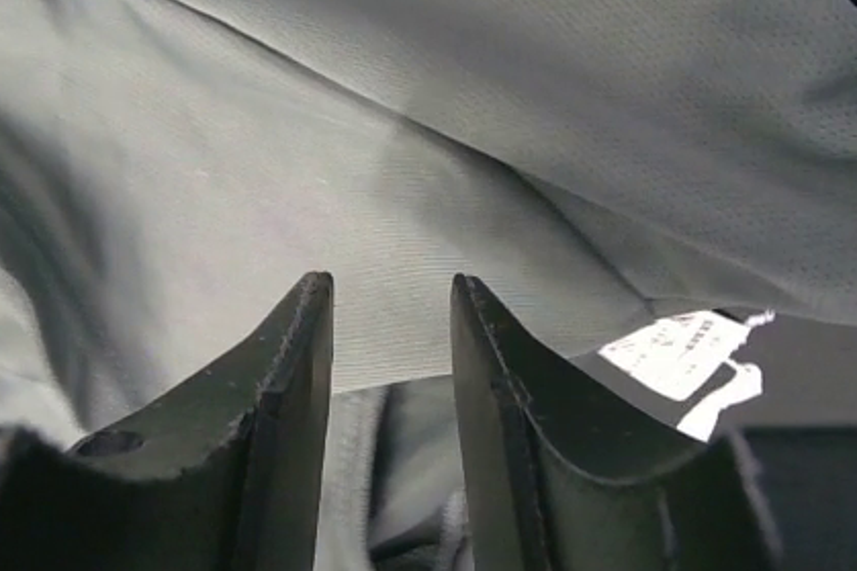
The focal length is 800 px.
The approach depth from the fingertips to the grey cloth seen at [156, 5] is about 57 mm.
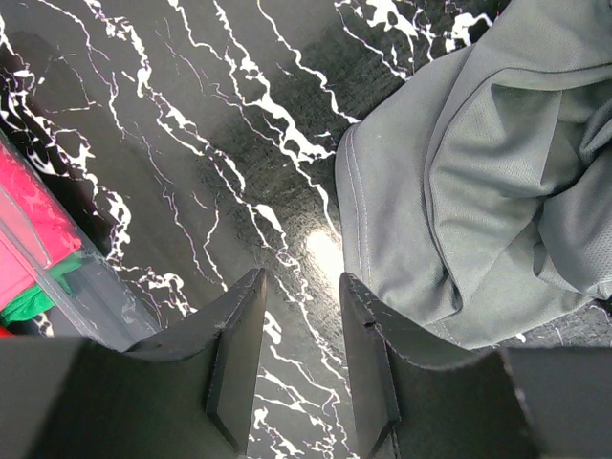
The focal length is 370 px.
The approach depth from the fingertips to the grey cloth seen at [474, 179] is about 86 mm.
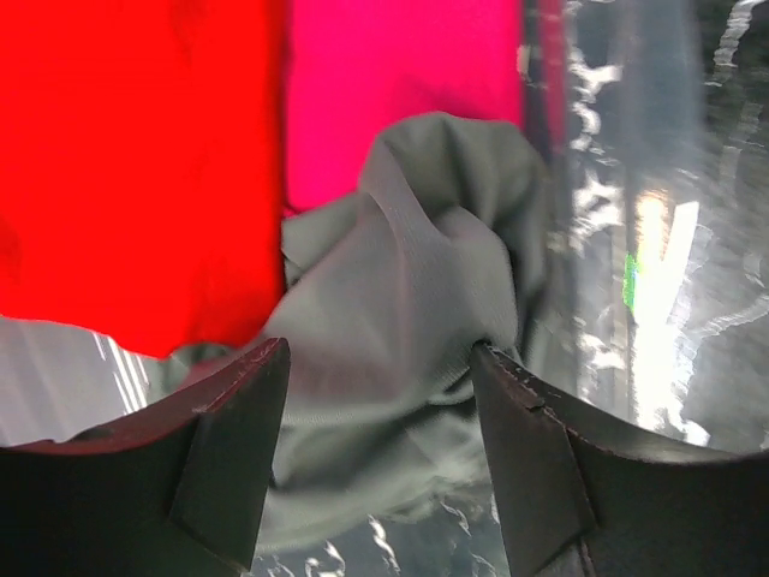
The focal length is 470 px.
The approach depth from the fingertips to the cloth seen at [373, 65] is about 87 mm.
